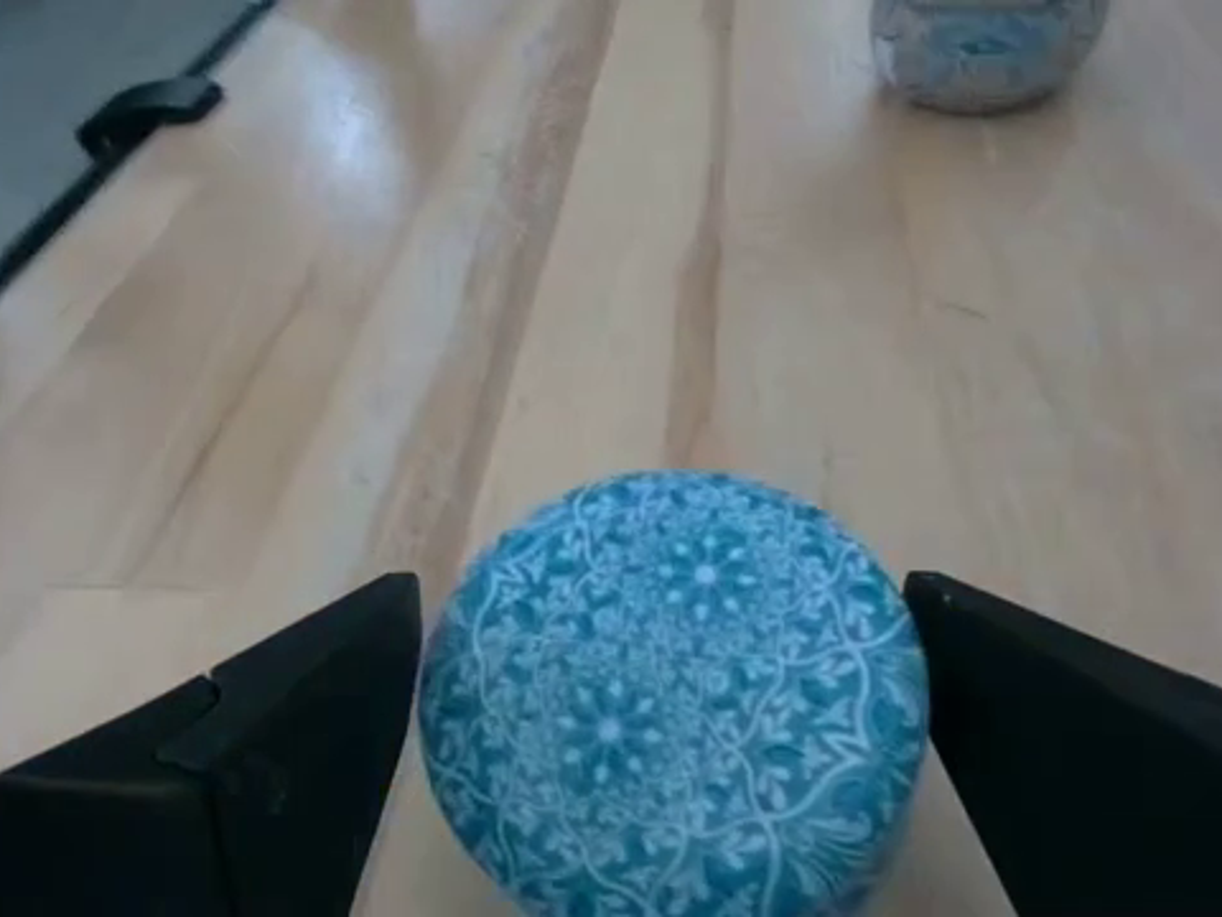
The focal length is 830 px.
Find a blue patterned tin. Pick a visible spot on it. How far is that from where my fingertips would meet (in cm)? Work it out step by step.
Where the fingertips would meet: at (656, 606), depth ≈ 10.9 cm
Blue patterned tin: at (675, 689), depth ≈ 9.5 cm
Ahead = object depth - fingertip depth = 9.5 - 10.9 = -1.4 cm
Right of the fingertips ≈ 0.1 cm
Down from the fingertips ≈ 0.7 cm
Straight-line distance = √(ahead² + right² + down²) = √((-1.4)² + 0.1² + 0.7²) = 1.6 cm
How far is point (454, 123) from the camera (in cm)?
29.5
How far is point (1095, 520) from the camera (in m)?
0.14
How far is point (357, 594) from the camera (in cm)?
9.8
